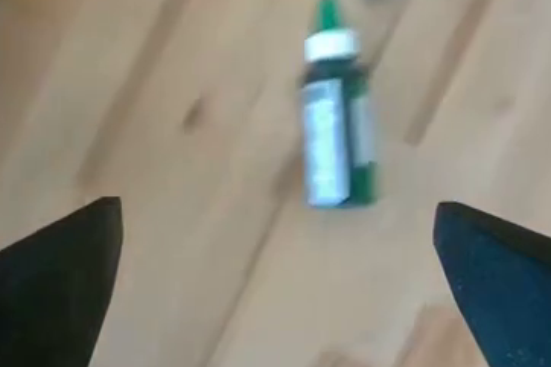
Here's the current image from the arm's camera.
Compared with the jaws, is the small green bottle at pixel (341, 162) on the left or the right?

right

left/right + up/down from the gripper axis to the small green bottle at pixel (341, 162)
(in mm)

right by 45 mm, down by 47 mm

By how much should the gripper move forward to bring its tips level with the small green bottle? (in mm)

141 mm

